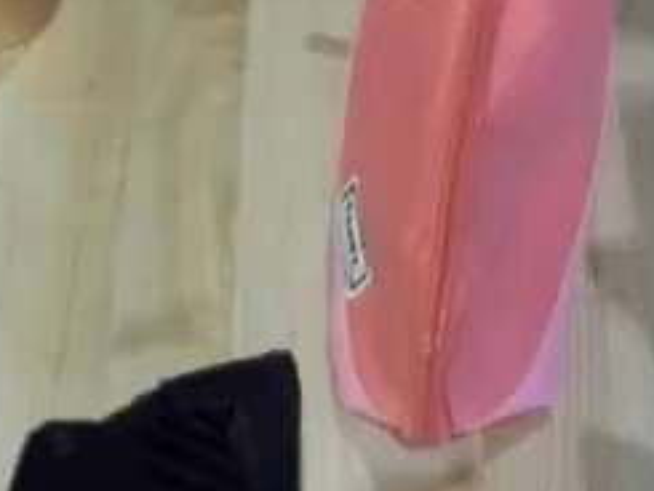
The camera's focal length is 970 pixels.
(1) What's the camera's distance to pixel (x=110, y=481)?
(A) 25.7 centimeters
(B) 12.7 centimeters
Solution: B
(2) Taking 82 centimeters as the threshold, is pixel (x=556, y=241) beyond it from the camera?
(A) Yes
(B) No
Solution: B
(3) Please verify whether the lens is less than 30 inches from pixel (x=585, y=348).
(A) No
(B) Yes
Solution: B
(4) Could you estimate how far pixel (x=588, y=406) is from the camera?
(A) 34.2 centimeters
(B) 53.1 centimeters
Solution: A
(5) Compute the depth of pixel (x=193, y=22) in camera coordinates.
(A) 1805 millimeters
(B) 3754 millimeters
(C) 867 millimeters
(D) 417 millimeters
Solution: D
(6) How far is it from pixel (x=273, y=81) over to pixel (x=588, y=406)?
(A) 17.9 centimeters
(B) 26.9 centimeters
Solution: A
